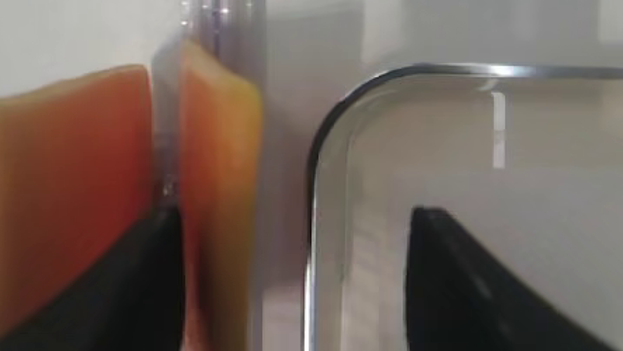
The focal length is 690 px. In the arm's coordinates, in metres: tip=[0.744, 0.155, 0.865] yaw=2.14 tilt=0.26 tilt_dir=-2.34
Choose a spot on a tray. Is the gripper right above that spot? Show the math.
Tray: at (324, 139)
Going straight down, the gripper lands at: (308, 145)
Error right in the picture: about 0.005 m
Error up in the picture: about 0.002 m
Picture right, in the arm's axes = (cos(yaw), sin(yaw)) = (cos(2.14), sin(2.14)) = (-0.539, 0.842)
Picture up, in the arm's axes = (-sin(yaw), cos(yaw)) = (-0.842, -0.539)
Move = error right * picture right + error up * picture up = 0.005 * (-0.539, 0.842) + 0.002 * (-0.842, -0.539) = (-0.004, 0.003) m
Goal = tip + move = (0.744, 0.155) + (-0.004, 0.003) = (0.740, 0.158) m
Distance to move = sqrt((-0.004)^2 + 0.003^2) = 0.005 m
Lined up (within 0.02 m)? 0.005 < 0.02, so yes
